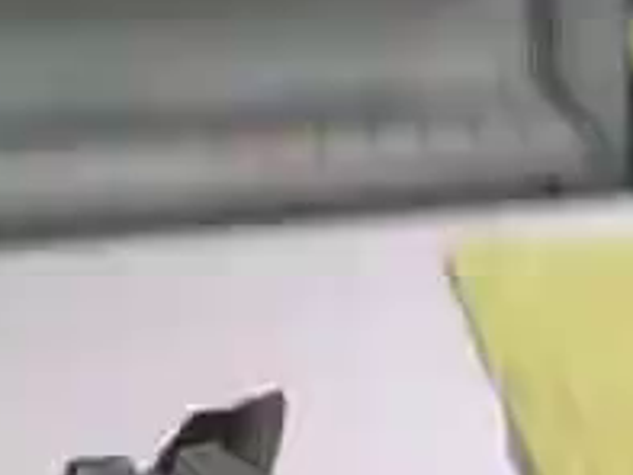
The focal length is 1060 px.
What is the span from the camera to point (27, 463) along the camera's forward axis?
0.412 m

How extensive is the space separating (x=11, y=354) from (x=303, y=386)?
14.4 cm

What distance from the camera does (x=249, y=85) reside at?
1472mm

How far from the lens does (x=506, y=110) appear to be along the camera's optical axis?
3.646 ft

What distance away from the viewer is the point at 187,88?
151.0 centimetres

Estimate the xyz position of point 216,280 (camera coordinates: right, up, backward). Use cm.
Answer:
(-4.9, -2.1, -56.0)

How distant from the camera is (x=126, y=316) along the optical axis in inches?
20.97

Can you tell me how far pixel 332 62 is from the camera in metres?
1.497

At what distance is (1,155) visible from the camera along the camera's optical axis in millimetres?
1152

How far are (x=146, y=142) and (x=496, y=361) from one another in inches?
29.64

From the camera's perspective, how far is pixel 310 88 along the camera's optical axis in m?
1.422

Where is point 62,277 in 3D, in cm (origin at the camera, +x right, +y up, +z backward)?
(-13.3, -2.0, -58.6)

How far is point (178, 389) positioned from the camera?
0.455 m

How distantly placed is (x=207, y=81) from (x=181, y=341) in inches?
41.14

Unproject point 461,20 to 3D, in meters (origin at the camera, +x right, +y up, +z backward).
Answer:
(0.207, 0.308, -1.478)
